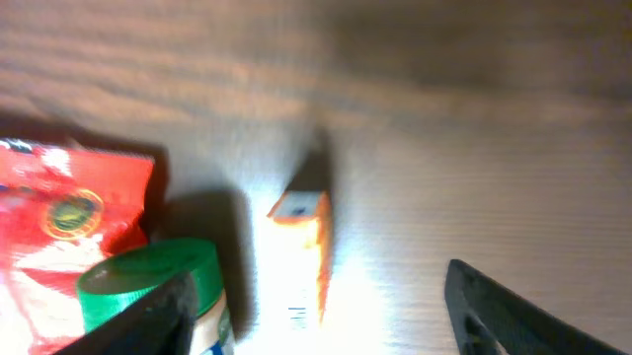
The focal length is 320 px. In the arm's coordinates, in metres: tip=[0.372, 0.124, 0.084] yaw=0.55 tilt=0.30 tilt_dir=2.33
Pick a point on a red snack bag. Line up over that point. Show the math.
Red snack bag: at (71, 190)
Where the gripper would land: (320, 239)
Offset right in the picture: about -0.137 m
Offset up in the picture: about 0.015 m
Picture right, in the arm's axes = (cos(yaw), sin(yaw)) = (cos(0.55), sin(0.55)) = (0.853, 0.523)
Picture up, in the arm's axes = (-sin(yaw), cos(yaw)) = (-0.523, 0.853)
Move = offset right * picture right + offset up * picture up = -0.137 * (0.853, 0.523) + 0.015 * (-0.523, 0.853) = (-0.125, -0.059) m
Goal = tip + move = (0.372, 0.124) + (-0.125, -0.059) = (0.247, 0.065) m
Distance to move = sqrt((-0.125)^2 + (-0.059)^2) = 0.138 m
Lined up before moving (within 0.02 m)? 0.138 >= 0.02, so no
